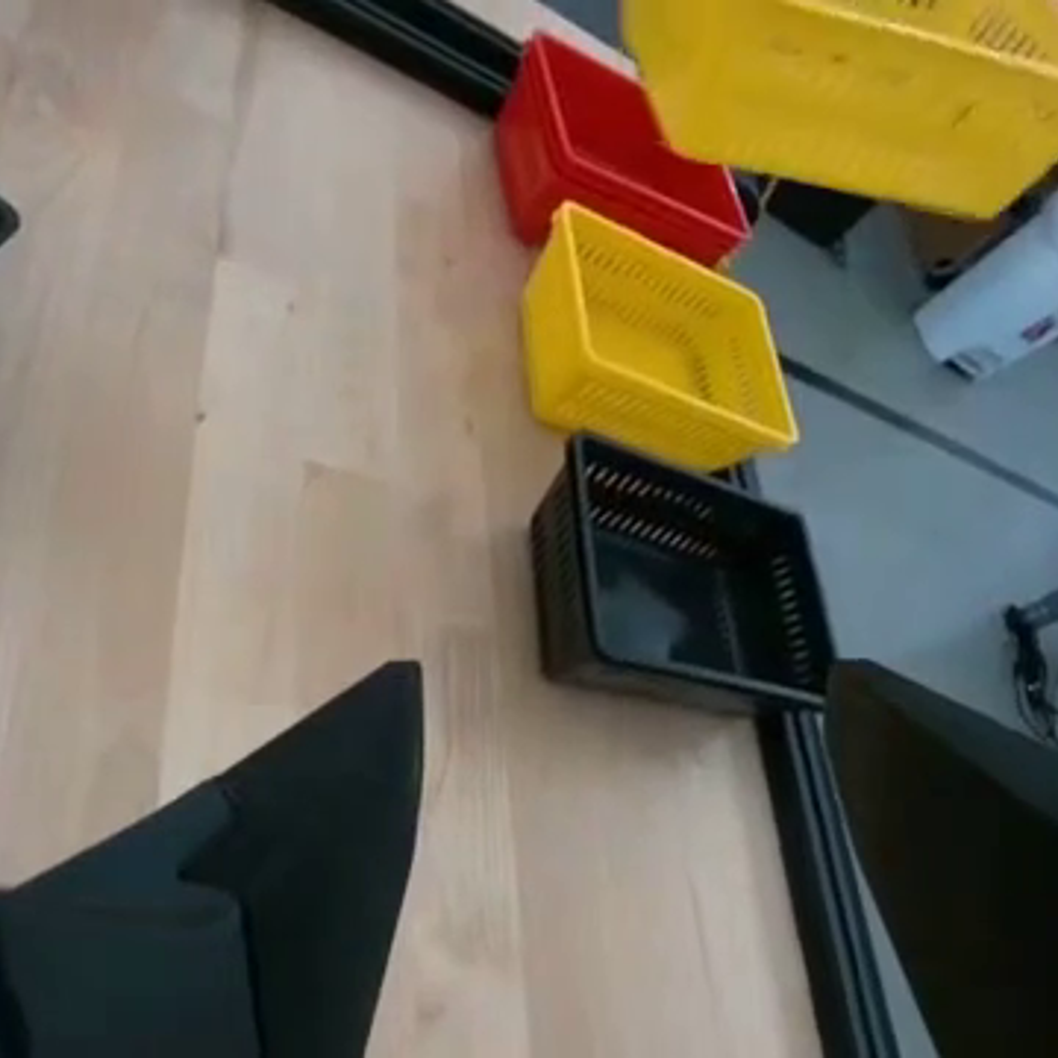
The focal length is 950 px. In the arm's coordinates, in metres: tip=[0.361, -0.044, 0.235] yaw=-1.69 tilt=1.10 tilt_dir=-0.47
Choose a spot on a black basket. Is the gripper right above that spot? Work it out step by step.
Black basket: at (683, 618)
Where the gripper would land: (107, 1009)
Offset right in the picture ~ 0.234 m
Offset up in the picture ~ 0.204 m
Picture right, in the arm's axes = (cos(yaw), sin(yaw)) = (cos(-1.69), sin(-1.69)) = (-0.119, -0.993)
Picture up, in the arm's axes = (-sin(yaw), cos(yaw)) = (0.993, -0.119)
Move = offset right * picture right + offset up * picture up = 0.234 * (-0.119, -0.993) + 0.204 * (0.993, -0.119) = (0.175, -0.257) m
Target = tip + move = (0.361, -0.044) + (0.175, -0.257) = (0.536, -0.301) m
Length of the move = sqrt(0.175**2 + (-0.257)**2) = 0.311 m
Lined up (within 0.02 m)? 0.311 >= 0.02, so no
